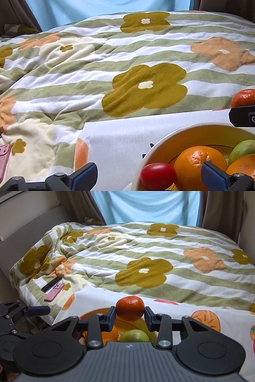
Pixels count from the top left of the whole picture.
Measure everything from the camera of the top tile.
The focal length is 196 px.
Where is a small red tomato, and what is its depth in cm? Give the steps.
Pixel: (158, 176)
Endpoints: (140, 180), (175, 174)
Span in pixels = √((175 − 140)² + (180 − 174)²) = 36 px
Real span ≈ 3.6 cm
Depth = focal length × real span ÷ span in pixels = 196 × 3.6 ÷ 36 = 19.6 cm
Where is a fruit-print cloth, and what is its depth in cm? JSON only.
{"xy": [113, 143], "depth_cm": 27.0}
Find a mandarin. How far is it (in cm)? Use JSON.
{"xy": [248, 98], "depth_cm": 17.0}
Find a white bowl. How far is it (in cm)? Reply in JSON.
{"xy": [180, 132], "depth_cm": 23.5}
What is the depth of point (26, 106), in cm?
60.4
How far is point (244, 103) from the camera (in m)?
0.17
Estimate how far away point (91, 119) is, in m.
0.56
